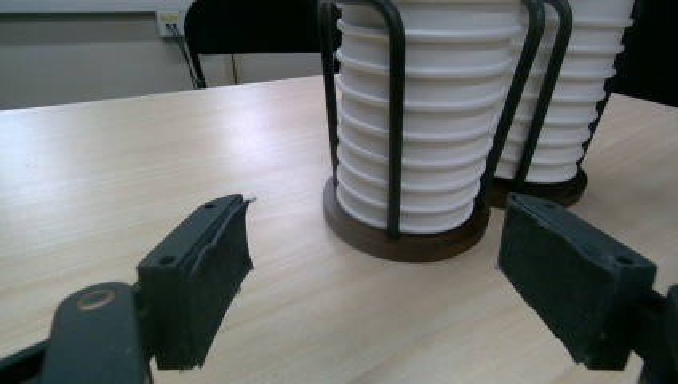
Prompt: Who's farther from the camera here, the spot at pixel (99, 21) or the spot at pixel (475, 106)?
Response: The spot at pixel (99, 21).

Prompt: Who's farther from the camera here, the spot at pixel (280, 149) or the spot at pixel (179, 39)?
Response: The spot at pixel (179, 39).

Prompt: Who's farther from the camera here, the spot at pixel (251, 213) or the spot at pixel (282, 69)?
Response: The spot at pixel (282, 69).

